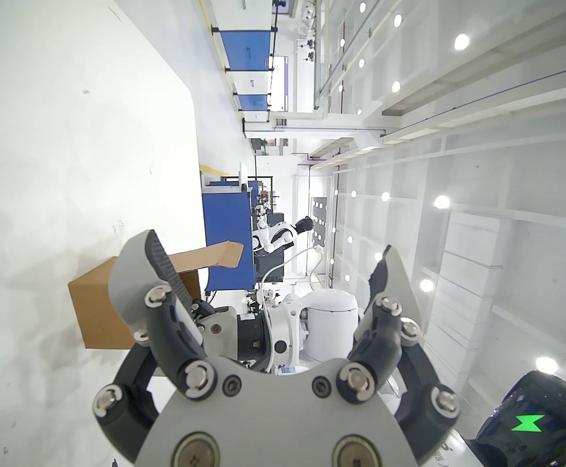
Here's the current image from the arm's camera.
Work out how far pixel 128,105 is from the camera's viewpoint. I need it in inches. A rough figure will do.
12 inches, roughly.
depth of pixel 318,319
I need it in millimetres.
Somewhere near 269 millimetres.
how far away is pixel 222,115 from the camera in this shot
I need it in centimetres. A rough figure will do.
Looks like 418 centimetres.
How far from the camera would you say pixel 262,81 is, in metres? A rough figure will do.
It's 4.50 metres away.
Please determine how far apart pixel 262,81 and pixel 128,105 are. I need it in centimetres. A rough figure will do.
529 centimetres
